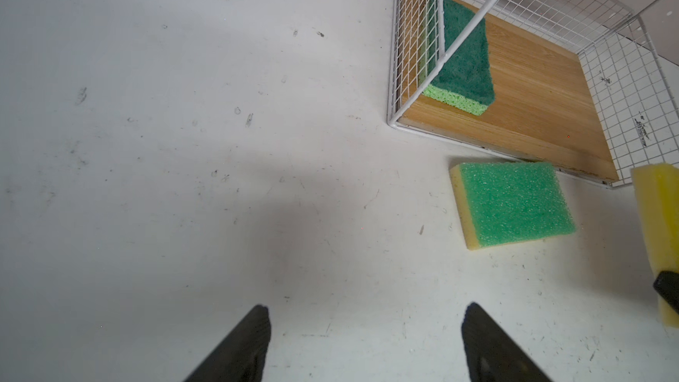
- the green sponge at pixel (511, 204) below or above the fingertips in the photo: Above.
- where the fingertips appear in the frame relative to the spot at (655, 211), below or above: Below.
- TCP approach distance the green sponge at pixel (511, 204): 5 inches.
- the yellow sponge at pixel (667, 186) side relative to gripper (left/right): Right.
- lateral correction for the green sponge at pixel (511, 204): Right.
